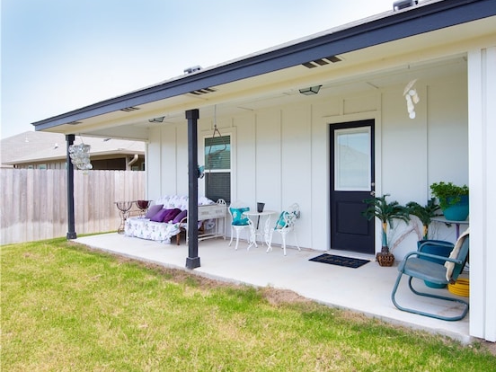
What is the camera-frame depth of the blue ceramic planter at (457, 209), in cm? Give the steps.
Edges: (442, 209), (469, 209)
Physical span across the line of sight ≈ 29.5 cm
Span in pixels = 469 - 442 = 27 px
Focal length ≈ 320 px
Depth = focal length · physical span / span in pixels = 320 · 29.5 / 27 = 349.6 cm
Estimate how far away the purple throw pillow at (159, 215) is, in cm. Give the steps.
Edges: (154, 221), (168, 209)
Physical span across the line of sight ≈ 38.0 cm
Span in pixels = √((168 - 154)² + (221 - 209)²) = 18 px
Depth = focal length · physical span / span in pixels = 320 · 38.0 / 18 = 675.6 cm
